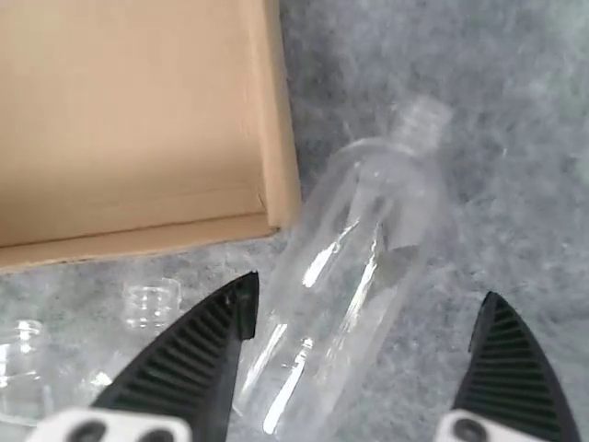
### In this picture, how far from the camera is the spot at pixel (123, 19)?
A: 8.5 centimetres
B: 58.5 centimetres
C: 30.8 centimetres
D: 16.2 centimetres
D

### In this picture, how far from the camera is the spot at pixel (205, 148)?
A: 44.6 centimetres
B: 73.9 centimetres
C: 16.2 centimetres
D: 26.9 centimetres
C

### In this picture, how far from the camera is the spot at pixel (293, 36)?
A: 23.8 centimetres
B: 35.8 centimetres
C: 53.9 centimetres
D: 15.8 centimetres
D

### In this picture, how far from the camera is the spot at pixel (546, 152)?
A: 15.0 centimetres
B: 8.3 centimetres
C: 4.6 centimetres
A

